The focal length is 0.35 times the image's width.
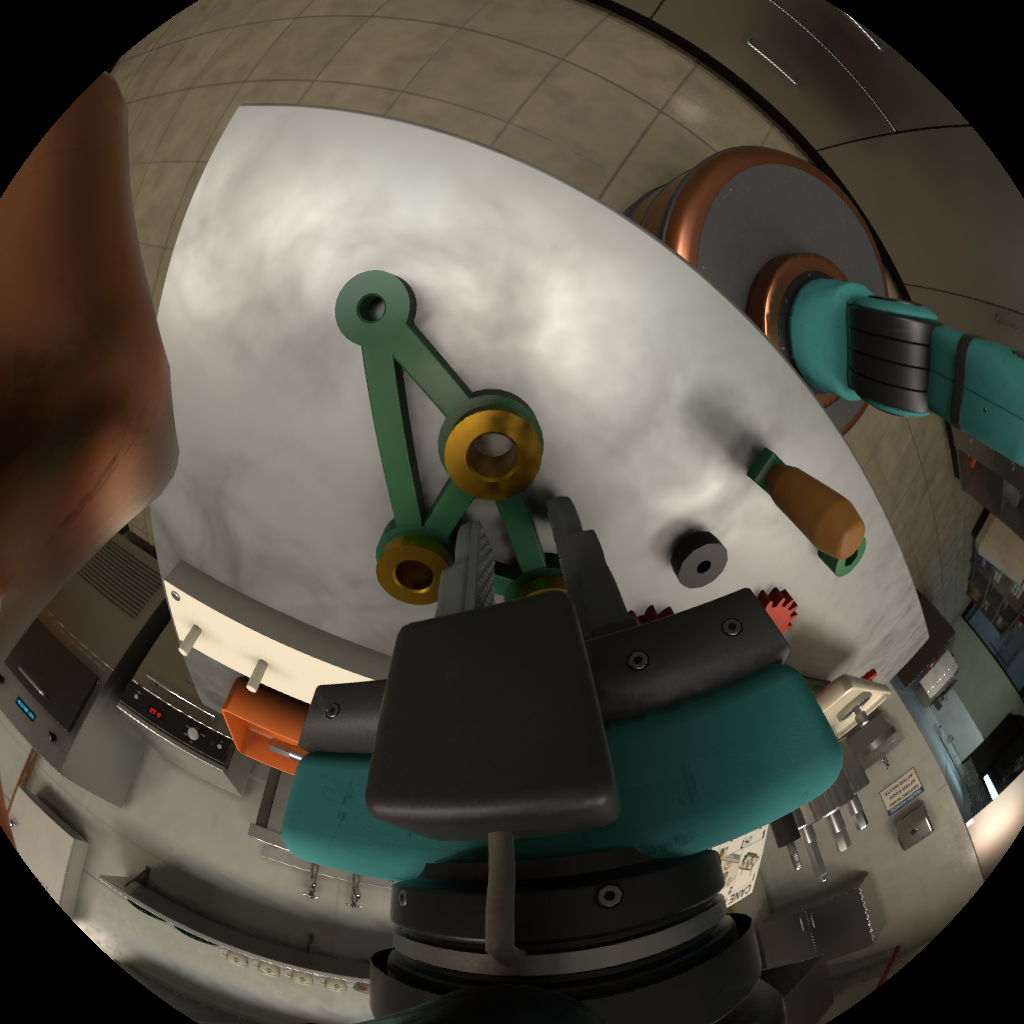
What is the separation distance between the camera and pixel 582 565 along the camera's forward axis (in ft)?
0.362

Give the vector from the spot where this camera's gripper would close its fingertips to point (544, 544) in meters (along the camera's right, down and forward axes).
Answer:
(0.013, 0.009, 0.014)

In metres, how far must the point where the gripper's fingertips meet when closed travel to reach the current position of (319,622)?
0.143

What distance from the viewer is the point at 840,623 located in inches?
9.77

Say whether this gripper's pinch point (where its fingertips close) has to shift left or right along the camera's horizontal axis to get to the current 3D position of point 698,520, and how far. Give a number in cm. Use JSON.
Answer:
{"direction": "right", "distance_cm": 9.4}

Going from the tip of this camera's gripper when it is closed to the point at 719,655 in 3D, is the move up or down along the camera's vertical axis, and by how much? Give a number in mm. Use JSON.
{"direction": "down", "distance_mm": 20}

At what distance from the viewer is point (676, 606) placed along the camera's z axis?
203 mm

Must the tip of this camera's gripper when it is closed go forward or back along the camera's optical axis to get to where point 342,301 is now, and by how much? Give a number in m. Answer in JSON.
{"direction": "back", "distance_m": 0.057}

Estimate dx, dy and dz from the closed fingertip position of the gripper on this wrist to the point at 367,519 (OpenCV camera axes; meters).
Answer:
(-0.071, -0.003, 0.002)

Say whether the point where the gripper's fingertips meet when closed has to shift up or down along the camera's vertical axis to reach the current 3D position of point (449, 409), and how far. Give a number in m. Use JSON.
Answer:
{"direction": "up", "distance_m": 0.044}

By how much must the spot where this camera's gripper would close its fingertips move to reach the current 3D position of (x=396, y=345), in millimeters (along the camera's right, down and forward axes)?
(-43, -65, -46)

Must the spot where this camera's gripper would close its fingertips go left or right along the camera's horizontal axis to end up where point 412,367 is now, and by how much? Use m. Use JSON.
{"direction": "left", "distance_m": 0.038}

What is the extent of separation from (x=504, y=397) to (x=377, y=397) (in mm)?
47

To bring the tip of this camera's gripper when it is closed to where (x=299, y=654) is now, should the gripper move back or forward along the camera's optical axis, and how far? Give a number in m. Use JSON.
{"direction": "forward", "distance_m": 0.022}

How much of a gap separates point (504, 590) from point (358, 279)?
0.147m

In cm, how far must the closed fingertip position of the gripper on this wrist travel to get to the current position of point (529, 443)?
4.8

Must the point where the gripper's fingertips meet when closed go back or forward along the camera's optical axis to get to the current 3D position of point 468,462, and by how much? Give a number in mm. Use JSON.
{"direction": "back", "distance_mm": 34}

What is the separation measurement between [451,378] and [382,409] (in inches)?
1.11

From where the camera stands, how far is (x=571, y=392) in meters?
0.136

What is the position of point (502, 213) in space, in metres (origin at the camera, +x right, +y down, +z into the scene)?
(-0.003, -0.107, 0.099)
